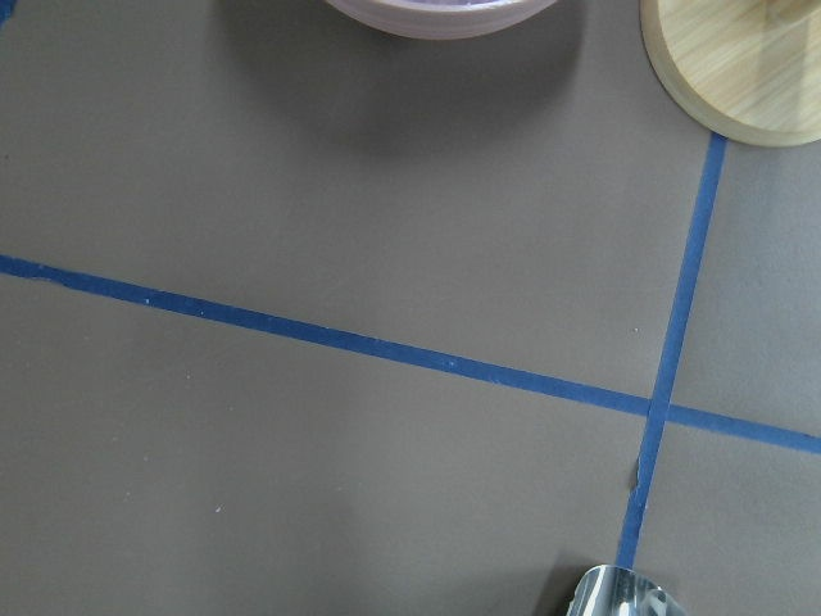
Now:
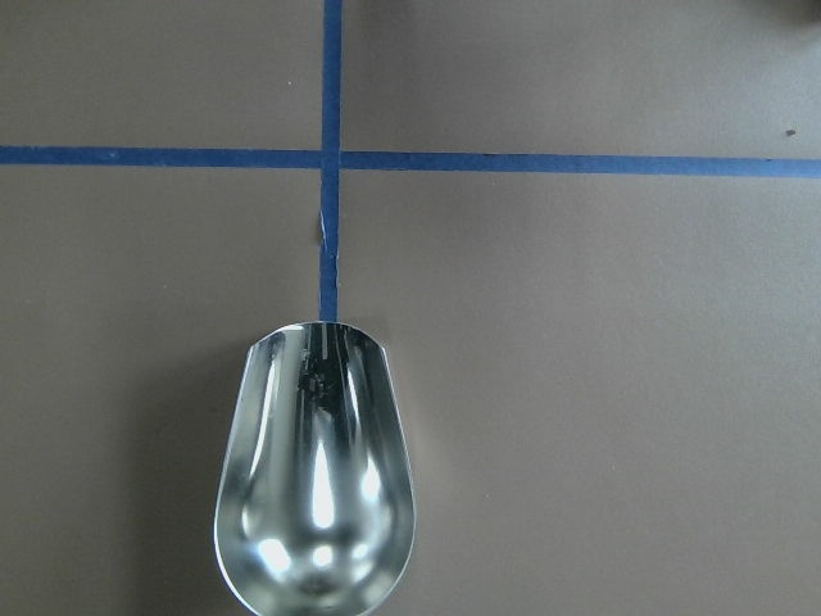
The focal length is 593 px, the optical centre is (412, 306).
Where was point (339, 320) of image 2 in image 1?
[635, 569]
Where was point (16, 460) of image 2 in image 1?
out of view
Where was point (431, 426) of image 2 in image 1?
out of view
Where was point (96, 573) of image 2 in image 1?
out of view
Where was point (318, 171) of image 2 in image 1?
[644, 419]
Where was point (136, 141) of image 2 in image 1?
[477, 355]
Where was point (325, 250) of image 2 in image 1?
[635, 497]
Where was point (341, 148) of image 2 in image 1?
[671, 401]
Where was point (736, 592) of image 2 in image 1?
out of view
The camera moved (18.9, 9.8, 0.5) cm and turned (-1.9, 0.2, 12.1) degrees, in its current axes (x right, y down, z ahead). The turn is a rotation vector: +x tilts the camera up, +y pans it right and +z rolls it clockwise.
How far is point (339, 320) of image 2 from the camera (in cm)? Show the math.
Match in image 1: (635, 569)
Lens distortion: small
Corrected for the turn = (635, 569) rotated by (1.9, -0.2, -12.1) degrees = (677, 494)
Parallax in x = 677 - 339 = 338 px
Pixels from centre = 677 - 412 = 265 px
Depth = (focal length * move right - pixels from centre * move ahead) / parallax = (593 * 18.9 - 265 * 0.5) / 338 = (11207.7 - 132.5) / 338 = 11075.2 / 338 = 32.8 cm
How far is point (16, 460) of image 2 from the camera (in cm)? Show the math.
Match in image 1: out of view, so can't triangulate
Estimated depth ≈ 32.3 cm
